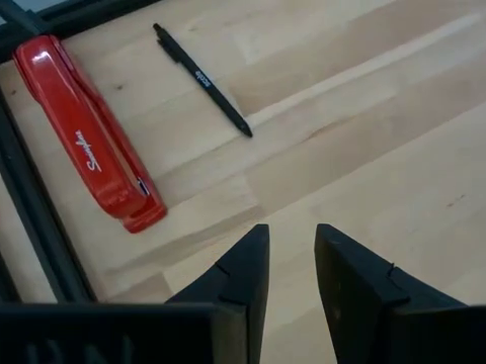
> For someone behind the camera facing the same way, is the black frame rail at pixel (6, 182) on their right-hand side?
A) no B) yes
A)
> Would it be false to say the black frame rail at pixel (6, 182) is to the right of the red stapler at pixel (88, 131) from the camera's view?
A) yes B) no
A)
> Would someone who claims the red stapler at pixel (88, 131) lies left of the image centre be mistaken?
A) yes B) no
B)
